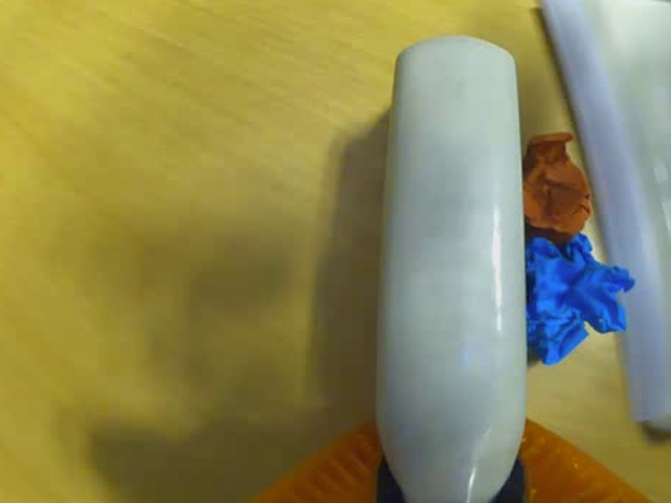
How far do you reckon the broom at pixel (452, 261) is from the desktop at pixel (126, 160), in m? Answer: 0.147
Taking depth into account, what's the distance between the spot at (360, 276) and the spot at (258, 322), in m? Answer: 0.041
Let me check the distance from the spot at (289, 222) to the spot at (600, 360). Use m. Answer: 0.126
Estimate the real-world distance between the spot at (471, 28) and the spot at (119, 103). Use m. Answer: 0.162
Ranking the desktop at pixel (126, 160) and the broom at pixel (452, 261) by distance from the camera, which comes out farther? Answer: desktop
